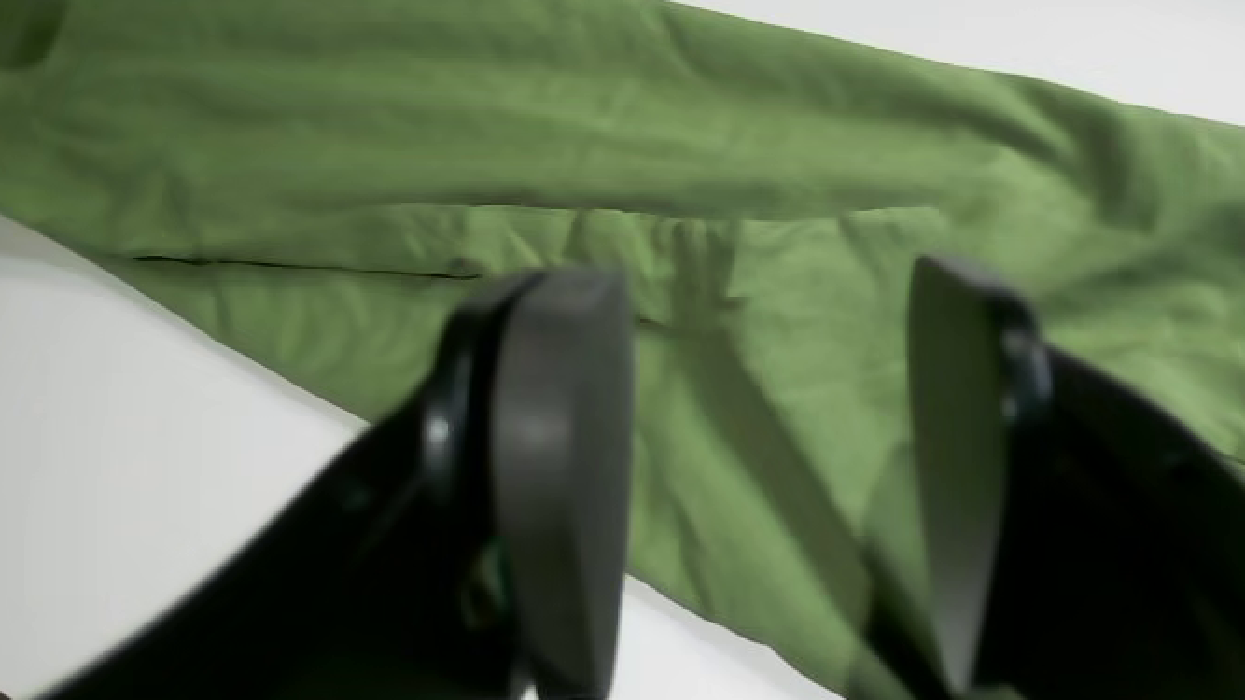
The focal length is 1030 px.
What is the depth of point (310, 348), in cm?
34.2
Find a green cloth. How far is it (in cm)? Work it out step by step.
Pixel: (316, 122)
Edge pixels: (648, 581), (770, 27)
Apparent size = sqrt((770 - 648)^2 + (581 - 27)^2) = 567 px
Physical size: about 18.9 cm
Depth = focal length * physical size / apparent size = 1030 * 18.9 / 567 = 34.3 cm
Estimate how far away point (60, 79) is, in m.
0.403
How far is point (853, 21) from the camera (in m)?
0.353
